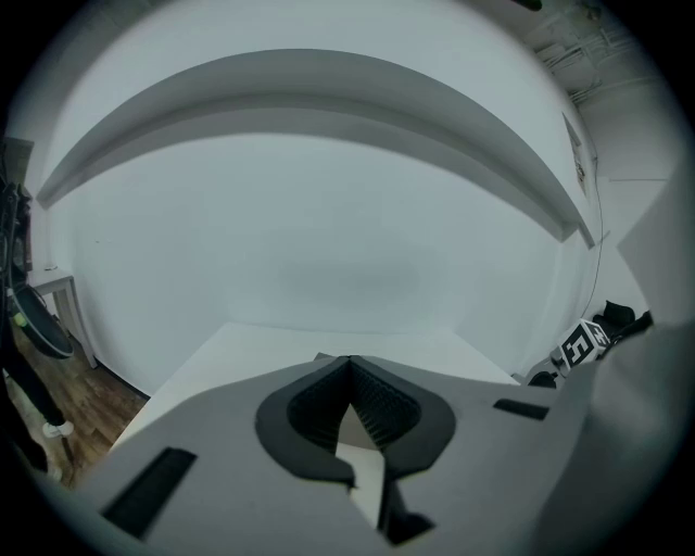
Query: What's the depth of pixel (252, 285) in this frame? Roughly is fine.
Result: 43 cm
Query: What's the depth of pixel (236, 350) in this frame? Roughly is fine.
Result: 33 cm
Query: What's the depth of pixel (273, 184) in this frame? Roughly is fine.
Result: 38 cm
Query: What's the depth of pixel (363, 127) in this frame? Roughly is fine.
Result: 37 cm
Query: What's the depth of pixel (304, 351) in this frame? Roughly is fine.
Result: 38 cm
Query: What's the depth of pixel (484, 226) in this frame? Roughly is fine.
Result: 48 cm
